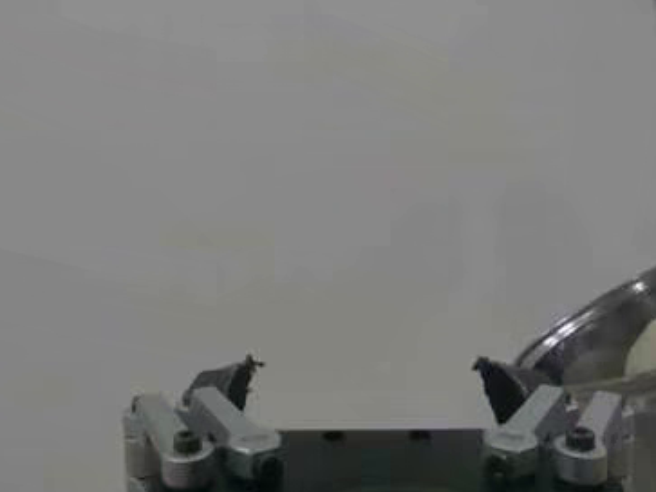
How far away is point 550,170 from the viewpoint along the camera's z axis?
70.8 centimetres

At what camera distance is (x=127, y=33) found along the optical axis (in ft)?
2.075

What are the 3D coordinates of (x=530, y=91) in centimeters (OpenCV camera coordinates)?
(24.5, -18.7, 71.7)

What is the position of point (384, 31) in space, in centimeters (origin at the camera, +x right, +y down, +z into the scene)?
(6.5, -24.8, 68.7)

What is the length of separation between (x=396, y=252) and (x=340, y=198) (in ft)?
0.280

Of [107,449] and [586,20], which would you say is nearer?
[107,449]

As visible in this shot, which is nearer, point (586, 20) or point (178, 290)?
point (178, 290)

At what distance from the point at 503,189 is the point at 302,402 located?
1.095ft

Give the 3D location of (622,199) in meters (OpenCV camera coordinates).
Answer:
(0.357, -0.056, 0.715)

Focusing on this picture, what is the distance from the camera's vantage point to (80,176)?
23.84 inches

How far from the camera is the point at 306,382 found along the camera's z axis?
0.620 meters

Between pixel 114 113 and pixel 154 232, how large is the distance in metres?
0.132

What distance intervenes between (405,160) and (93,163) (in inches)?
13.15

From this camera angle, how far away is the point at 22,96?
1.990 ft

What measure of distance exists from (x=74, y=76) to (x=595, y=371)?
22.16 inches

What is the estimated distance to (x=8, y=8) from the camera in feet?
2.022

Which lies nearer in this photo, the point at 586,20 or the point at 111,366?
the point at 111,366

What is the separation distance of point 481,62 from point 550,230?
0.707ft

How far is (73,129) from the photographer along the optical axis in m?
0.610

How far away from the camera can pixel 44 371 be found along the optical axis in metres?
0.581

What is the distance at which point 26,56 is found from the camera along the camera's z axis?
0.613 metres
